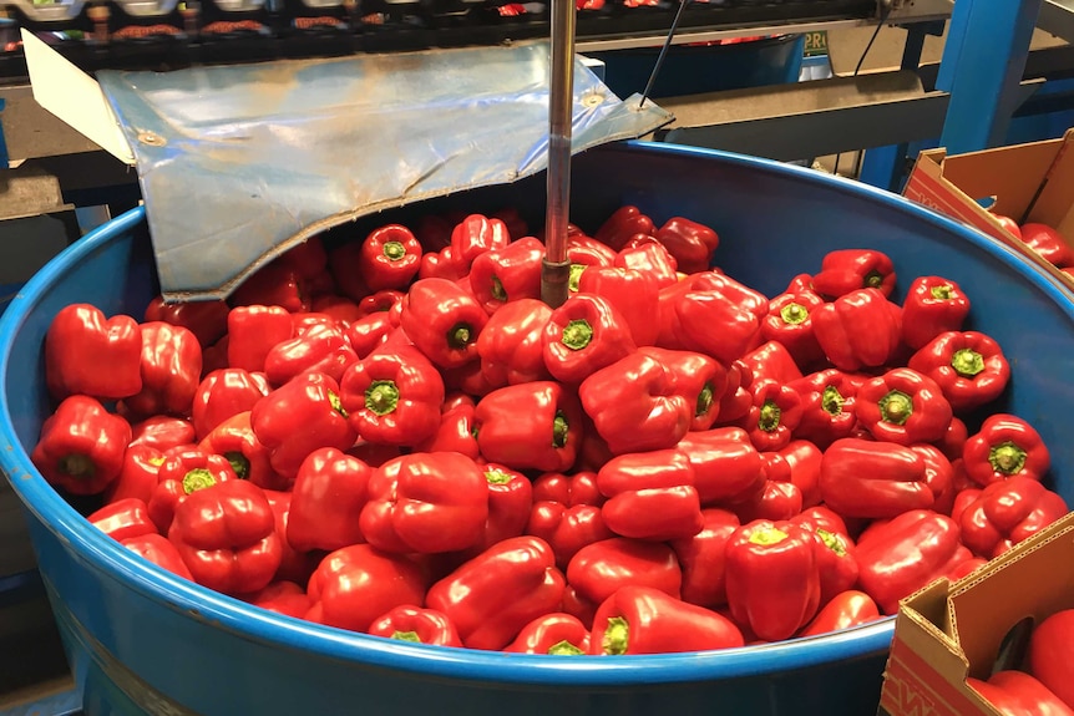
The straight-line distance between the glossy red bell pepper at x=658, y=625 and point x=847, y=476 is 26.6 cm.
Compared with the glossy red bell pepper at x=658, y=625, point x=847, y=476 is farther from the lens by 19.0 cm.
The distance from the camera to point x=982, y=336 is 127.0 cm.
